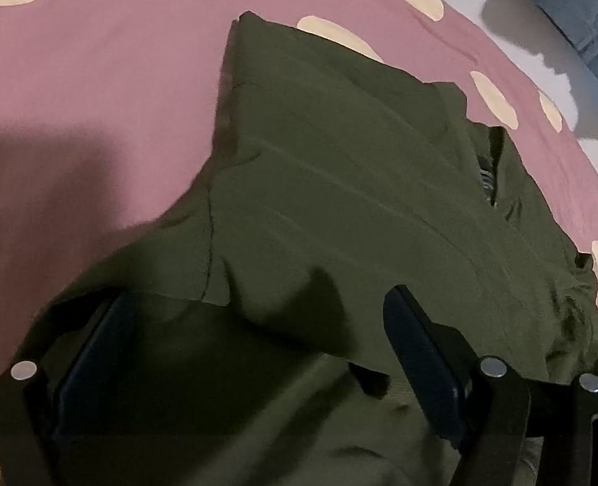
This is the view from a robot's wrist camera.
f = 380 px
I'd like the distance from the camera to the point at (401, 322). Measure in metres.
0.111
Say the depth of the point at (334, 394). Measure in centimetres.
15.2
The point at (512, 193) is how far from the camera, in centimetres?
34.3
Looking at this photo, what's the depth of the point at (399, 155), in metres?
0.218
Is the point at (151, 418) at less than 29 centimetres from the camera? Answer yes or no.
yes
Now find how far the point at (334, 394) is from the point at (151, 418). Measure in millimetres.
74
